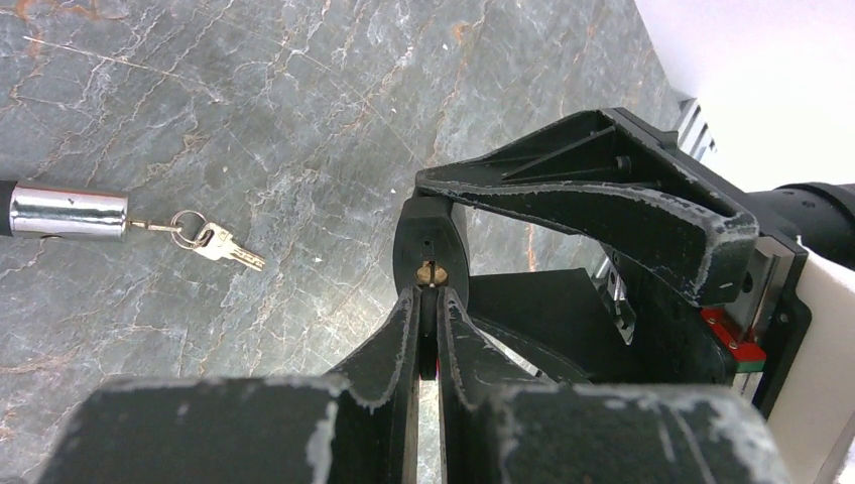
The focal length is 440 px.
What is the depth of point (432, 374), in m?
0.112
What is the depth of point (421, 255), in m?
0.167
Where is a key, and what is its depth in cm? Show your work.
Pixel: (215, 244)
Opposite edges: (197, 234), (262, 266)
Span in pixels = √((262 - 197)² + (266 - 234)²) = 72 px
Physical span ≈ 3.9 cm
Depth = focal length · physical span / span in pixels = 440 · 3.9 / 72 = 23.8 cm
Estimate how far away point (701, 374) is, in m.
0.123
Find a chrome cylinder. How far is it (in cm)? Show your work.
Pixel: (51, 211)
Opposite edges: (66, 238), (69, 188)
Span in pixels = √((69 - 66)² + (238 - 188)²) = 50 px
Physical span ≈ 2.2 cm
Depth = focal length · physical span / span in pixels = 440 · 2.2 / 50 = 19.4 cm
